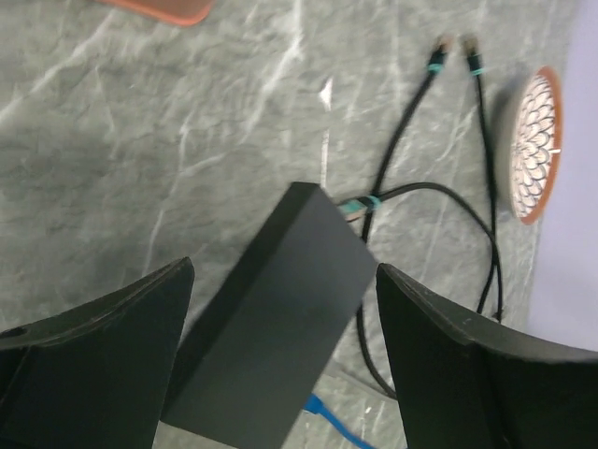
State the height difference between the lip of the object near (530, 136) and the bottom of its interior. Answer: About 0.030 meters
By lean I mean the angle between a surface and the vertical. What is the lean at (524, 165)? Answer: About 84°
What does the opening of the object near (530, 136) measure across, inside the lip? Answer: About 0.197 meters
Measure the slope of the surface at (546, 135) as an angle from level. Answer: About 35°
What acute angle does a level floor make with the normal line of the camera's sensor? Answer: About 47°
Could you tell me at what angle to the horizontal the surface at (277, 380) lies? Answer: About 0°
